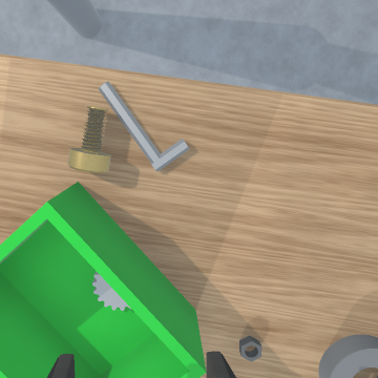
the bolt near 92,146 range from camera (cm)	25.5
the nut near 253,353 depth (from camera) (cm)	30.9
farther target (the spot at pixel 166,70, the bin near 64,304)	spot at pixel 166,70
